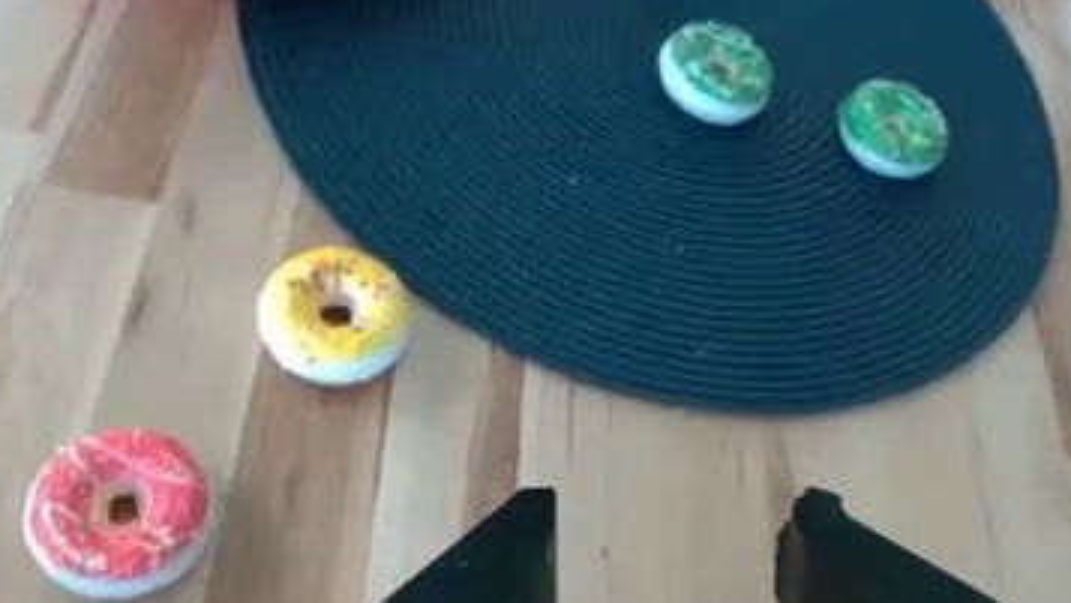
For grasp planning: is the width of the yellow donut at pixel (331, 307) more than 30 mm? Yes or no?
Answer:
Yes.
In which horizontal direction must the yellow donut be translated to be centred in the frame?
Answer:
right
